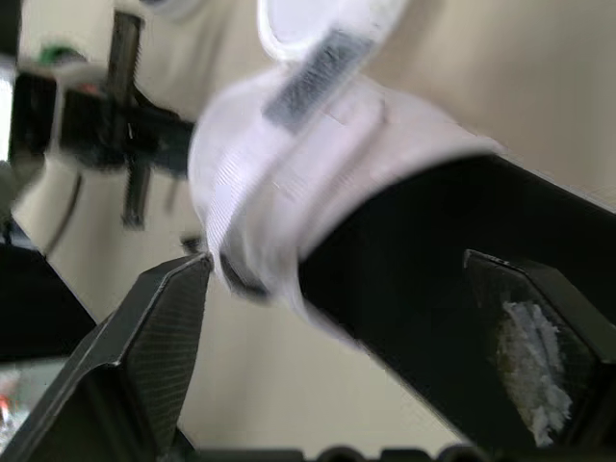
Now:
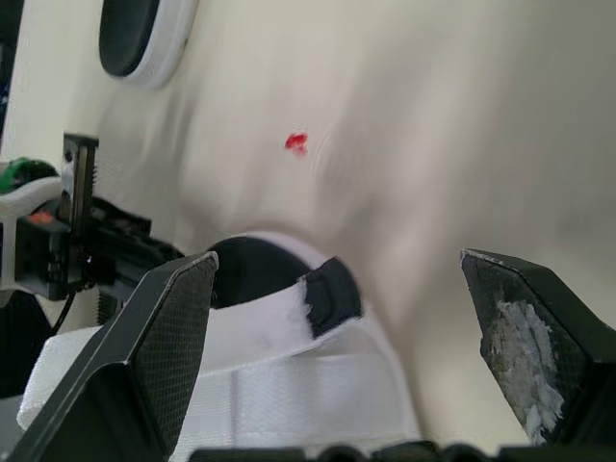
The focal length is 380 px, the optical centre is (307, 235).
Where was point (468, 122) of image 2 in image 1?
out of view
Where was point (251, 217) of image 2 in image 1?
hidden
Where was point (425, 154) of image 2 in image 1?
[443, 25]
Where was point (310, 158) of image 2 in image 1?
hidden
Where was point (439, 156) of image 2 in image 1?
[454, 24]
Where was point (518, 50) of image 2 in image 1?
out of view
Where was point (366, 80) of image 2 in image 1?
out of view
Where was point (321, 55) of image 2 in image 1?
out of view
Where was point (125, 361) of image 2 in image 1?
on the gripper
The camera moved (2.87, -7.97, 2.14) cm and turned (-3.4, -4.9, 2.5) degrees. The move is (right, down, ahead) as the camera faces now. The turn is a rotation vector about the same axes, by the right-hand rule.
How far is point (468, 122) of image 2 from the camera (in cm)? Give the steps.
In image 1: out of view, so can't triangulate
Depth ≈ 12.9 cm
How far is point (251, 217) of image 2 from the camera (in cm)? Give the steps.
In image 1: hidden, so can't triangulate
Depth ≈ 20.2 cm
